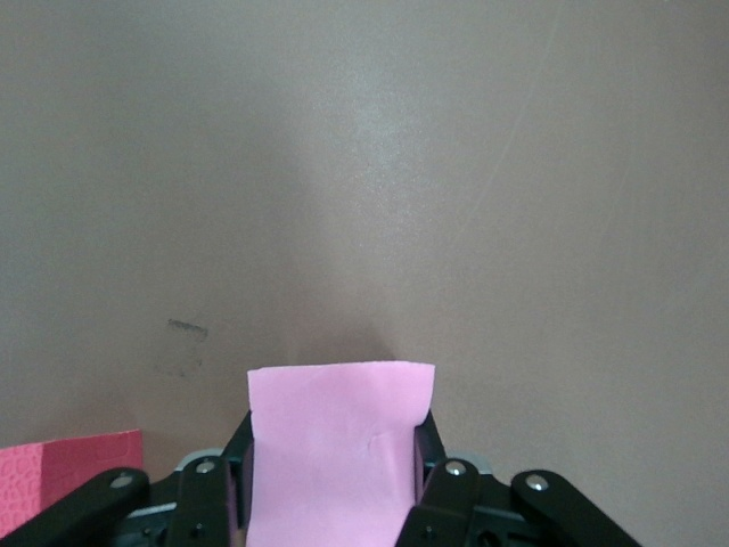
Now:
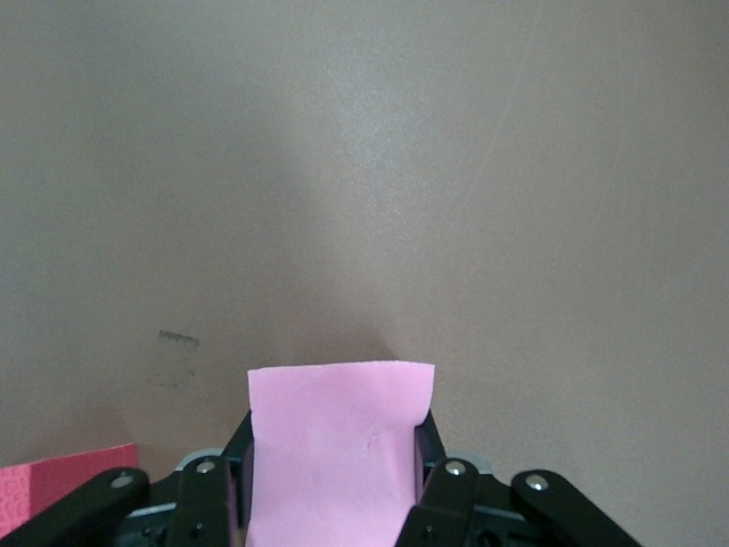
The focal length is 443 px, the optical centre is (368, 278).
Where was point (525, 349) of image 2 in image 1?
[530, 353]
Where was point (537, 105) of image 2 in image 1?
[550, 114]
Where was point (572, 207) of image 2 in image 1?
[581, 217]
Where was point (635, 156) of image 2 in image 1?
[644, 169]
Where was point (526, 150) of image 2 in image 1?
[538, 159]
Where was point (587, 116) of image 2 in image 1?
[598, 128]
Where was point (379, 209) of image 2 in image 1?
[392, 209]
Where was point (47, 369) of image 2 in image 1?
[55, 353]
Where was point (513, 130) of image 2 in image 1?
[525, 138]
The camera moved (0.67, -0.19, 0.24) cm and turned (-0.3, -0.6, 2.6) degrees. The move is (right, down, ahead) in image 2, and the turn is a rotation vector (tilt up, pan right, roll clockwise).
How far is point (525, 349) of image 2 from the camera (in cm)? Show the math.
Same point in image 1: (530, 353)
Lens distortion: small
Without the rotation = (530, 353) rotated by (0.3, 0.6, -2.6) degrees = (538, 343)
Disparity in x = 538 − 525 = 13 px
Pixels from centre = 538 − 368 = 170 px
Depth = (focal length × move right − pixels from centre × move ahead) / disparity = (443 × 0.67 − 170 × 0.24) / 13 = (296.81 − 40.8) / 13 = 256.01 / 13 = 19.7 cm
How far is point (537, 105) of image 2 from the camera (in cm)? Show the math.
Same point in image 1: (550, 114)
Lens distortion: small
Without the rotation = (550, 114) rotated by (0.3, 0.6, -2.6) degrees = (548, 102)
Disparity in x = 548 − 537 = 11 px
Pixels from centre = 548 − 368 = 180 px
Depth = (focal length × move right − pixels from centre × move ahead) / disparity = (443 × 0.67 − 180 × 0.24) / 11 = (296.81 − 43.2) / 11 = 253.61 / 11 = 23.1 cm
